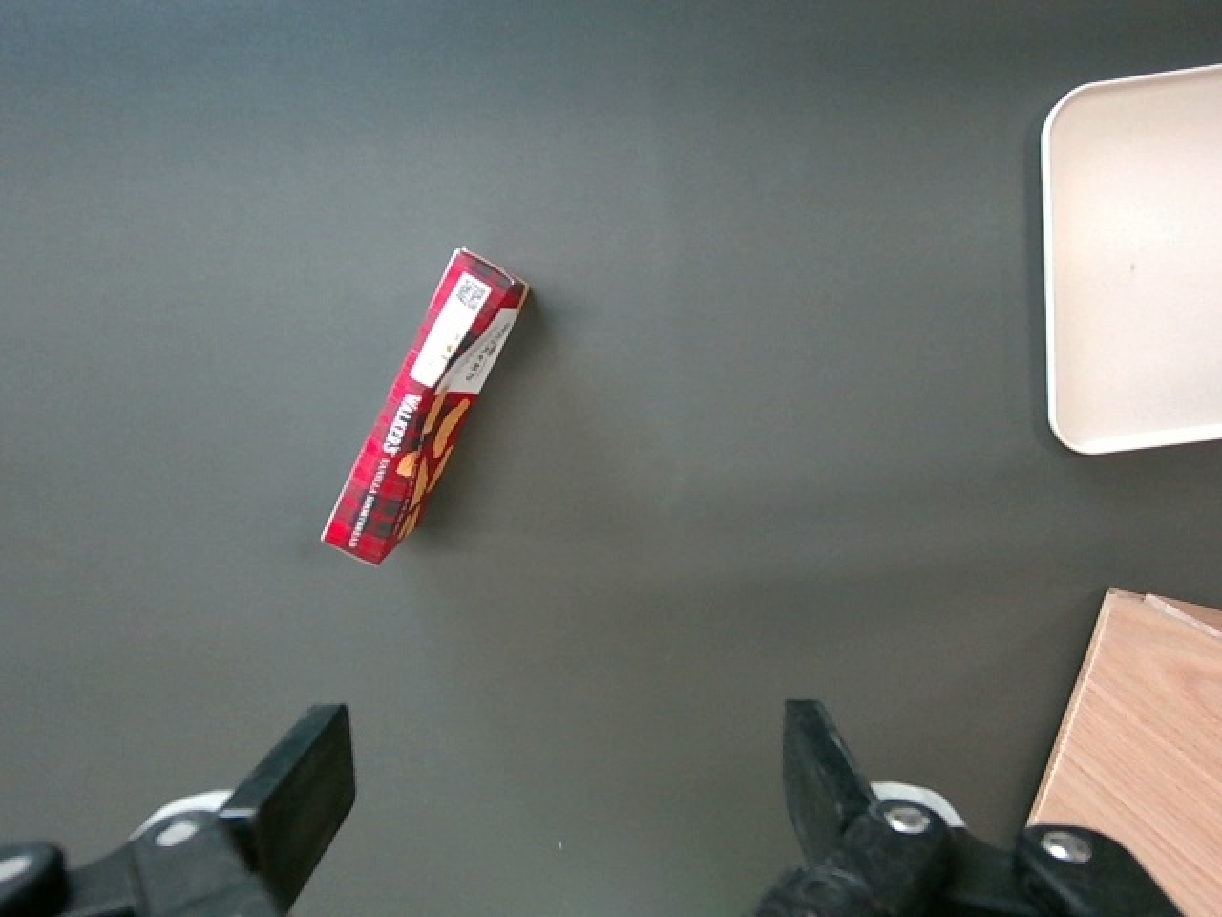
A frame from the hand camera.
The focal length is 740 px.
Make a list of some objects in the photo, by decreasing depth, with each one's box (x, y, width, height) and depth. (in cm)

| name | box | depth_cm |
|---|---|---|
| white plastic tray | [1041, 65, 181, 390] | 53.0 |
| red shortbread box | [323, 248, 206, 316] | 44.5 |

